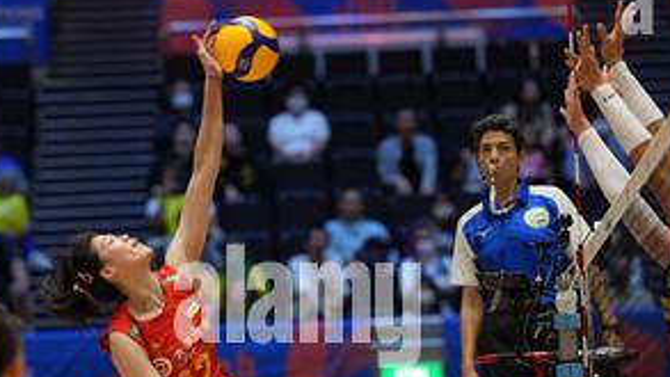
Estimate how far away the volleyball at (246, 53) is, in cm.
821.1
